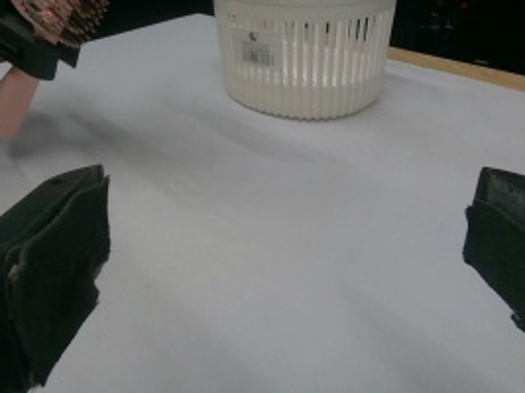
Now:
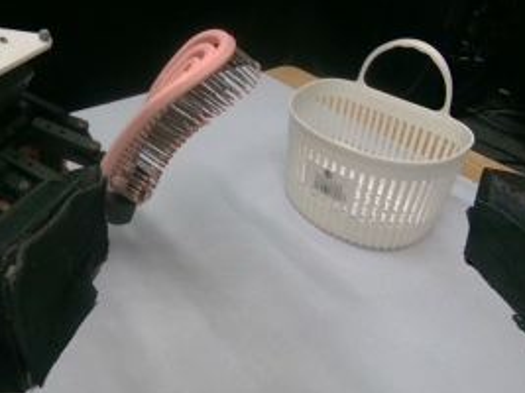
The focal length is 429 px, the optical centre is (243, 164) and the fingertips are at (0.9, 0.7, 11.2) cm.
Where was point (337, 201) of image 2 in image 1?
[267, 68]
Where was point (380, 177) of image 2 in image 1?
[310, 23]
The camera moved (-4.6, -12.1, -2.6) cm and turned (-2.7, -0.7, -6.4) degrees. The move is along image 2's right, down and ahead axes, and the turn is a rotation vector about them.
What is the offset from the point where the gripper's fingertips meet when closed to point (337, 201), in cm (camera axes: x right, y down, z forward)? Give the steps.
Match in image 1: (267, 68)
Lens distortion: small
With the camera's turn undone = (267, 68) rotated by (2.7, 0.7, 6.4) degrees = (284, 50)
Disparity in y = 50 - 201 = -151 px
Pixels from centre = 50 - 164 = -114 px
Depth = (focal length * move down - pixels from centre * move ahead) / disparity = (429 * (-12.1) - (-114) * (-2.6)) / (-151) = (-5190.9 - 296.4) / (-151) = -5487.3 / (-151) = 36.3 cm
Right of the camera = (x - centre x) * depth / focal length = (337 - 243) * 36.3 / 429 = 8.0 cm
Down from the camera = (y - centre y) * depth / focal length = (201 - 164) * 36.3 / 429 = 3.1 cm
From the fingertips = (right, down, depth) - fingertips = (8.0, 3.1, 36.3) - (0.9, 0.7, 11.2) = (7.1, 2.4, 25.1) cm
Between the fingers? no
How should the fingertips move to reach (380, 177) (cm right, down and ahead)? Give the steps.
Match in image 1: (310, 23)
Lens distortion: small
With the camera's turn undone = (310, 23) rotated by (2.7, 0.7, 6.4) degrees = (333, 9)
Disparity in y = 9 - 177 = -168 px
Pixels from centre = 9 - 164 = -155 px
Depth = (focal length * move down - pixels from centre * move ahead) / disparity = (429 * (-12.1) - (-155) * (-2.6)) / (-168) = (-5190.9 - 403) / (-168) = -5593.9 / (-168) = 33.3 cm
Right of the camera = (x - centre x) * depth / focal length = (380 - 243) * 33.3 / 429 = 10.6 cm
Down from the camera = (y - centre y) * depth / focal length = (177 - 164) * 33.3 / 429 = 1.0 cm
From the fingertips = (right, down, depth) - fingertips = (10.6, 1.0, 33.3) - (0.9, 0.7, 11.2) = (9.7, 0.3, 22.1) cm
Between the fingers? no
